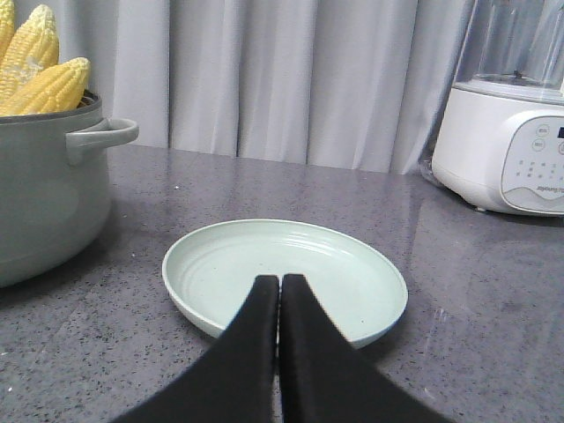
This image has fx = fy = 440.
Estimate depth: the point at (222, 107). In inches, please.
30.2
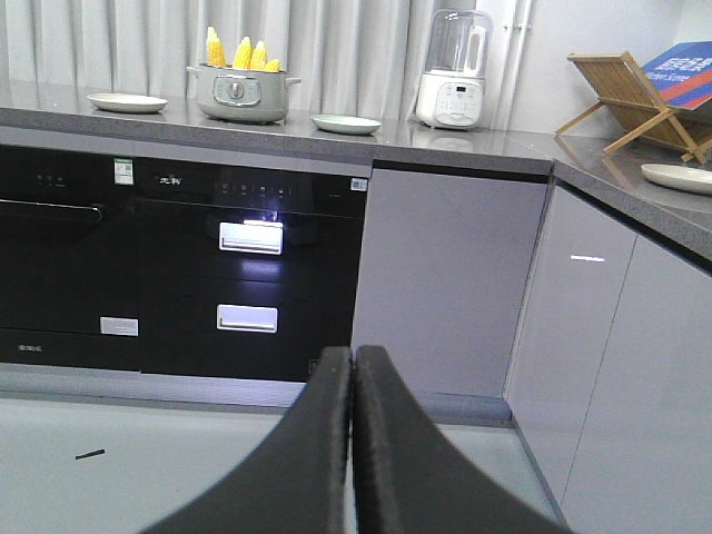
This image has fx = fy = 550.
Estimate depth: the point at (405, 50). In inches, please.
75.3
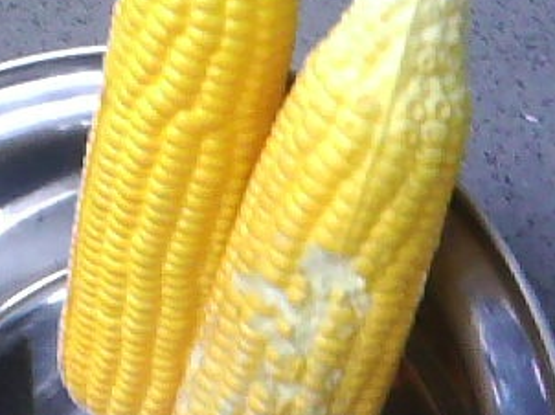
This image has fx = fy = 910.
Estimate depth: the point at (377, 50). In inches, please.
7.1
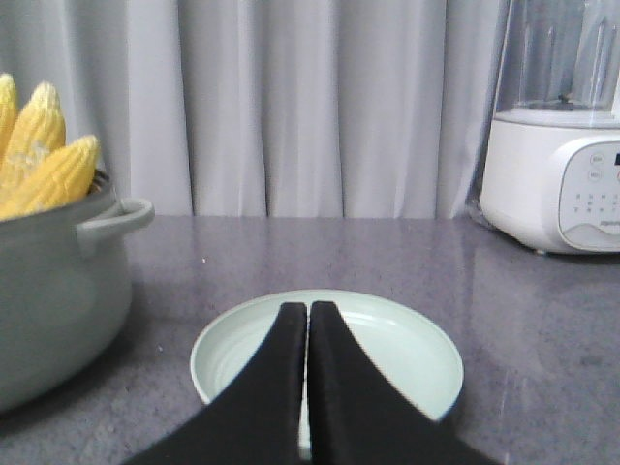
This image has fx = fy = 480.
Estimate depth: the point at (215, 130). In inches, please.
30.9
